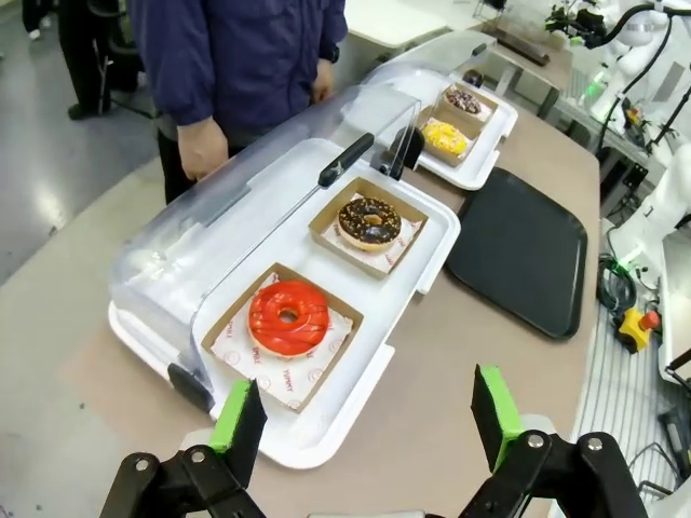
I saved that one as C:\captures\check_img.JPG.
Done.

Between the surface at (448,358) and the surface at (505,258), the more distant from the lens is the surface at (505,258).
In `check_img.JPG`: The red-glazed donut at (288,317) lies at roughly 45.3 cm from the camera.
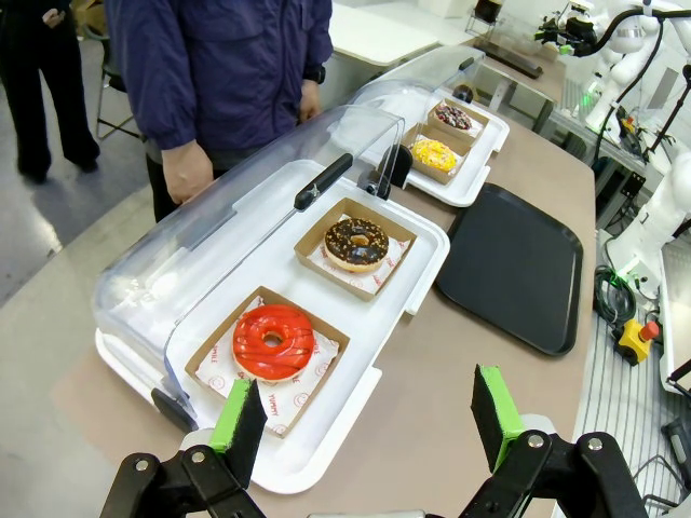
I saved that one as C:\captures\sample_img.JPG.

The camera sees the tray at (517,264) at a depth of 64.3 cm.
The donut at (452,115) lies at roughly 84.8 cm from the camera.
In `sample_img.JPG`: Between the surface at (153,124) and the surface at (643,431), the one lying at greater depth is the surface at (643,431).
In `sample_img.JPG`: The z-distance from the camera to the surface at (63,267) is 136.4 cm.
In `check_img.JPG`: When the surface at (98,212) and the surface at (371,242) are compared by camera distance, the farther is the surface at (98,212).
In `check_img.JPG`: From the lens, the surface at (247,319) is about 44.4 cm away.
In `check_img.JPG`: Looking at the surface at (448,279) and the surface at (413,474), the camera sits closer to the surface at (413,474).
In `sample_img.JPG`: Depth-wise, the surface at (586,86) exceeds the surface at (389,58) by 121.6 cm.
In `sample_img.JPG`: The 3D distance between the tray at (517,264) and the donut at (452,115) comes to 41.9 cm.
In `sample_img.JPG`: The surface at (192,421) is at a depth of 34.4 cm.
